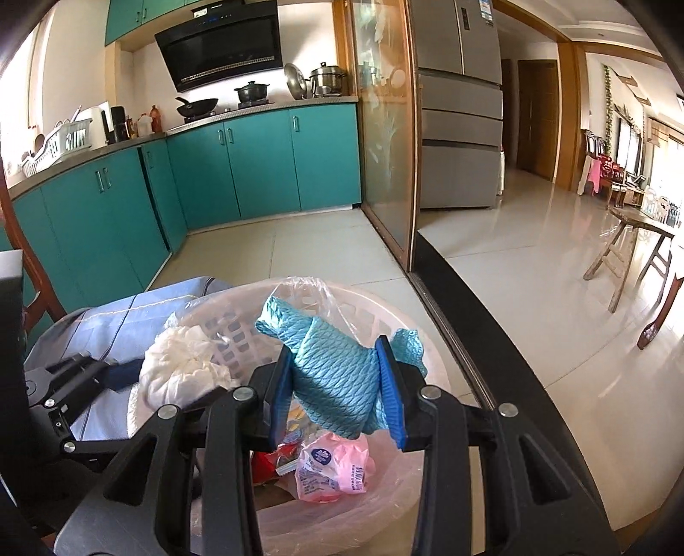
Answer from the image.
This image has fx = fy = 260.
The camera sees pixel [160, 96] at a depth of 140 cm.
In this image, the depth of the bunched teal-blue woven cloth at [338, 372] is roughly 10 cm.
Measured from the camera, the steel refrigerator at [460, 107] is 130 cm away.
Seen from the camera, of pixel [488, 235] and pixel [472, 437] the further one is pixel [488, 235].
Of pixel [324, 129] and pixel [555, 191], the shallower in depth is pixel [324, 129].
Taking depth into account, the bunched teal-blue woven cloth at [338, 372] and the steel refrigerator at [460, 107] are 183 cm apart.
